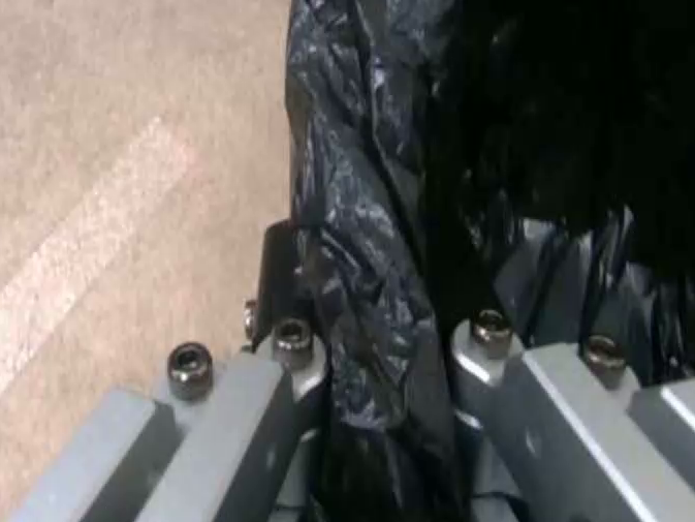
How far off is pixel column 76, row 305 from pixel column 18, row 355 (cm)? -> Approx. 4.3 centimeters.
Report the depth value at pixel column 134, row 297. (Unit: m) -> Approx. 0.323 meters.
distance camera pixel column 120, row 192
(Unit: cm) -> Approx. 34.3 centimeters.
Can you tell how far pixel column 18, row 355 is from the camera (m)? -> Approx. 0.308 meters.
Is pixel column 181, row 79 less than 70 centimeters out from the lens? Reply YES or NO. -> YES.
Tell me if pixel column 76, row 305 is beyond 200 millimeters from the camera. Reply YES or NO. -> YES.
